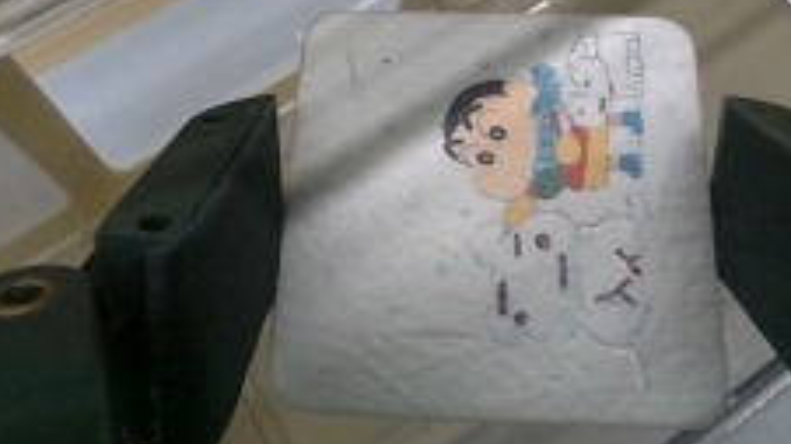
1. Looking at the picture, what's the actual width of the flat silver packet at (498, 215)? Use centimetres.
about 5.0 cm
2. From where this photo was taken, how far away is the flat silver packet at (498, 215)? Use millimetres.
about 89 mm
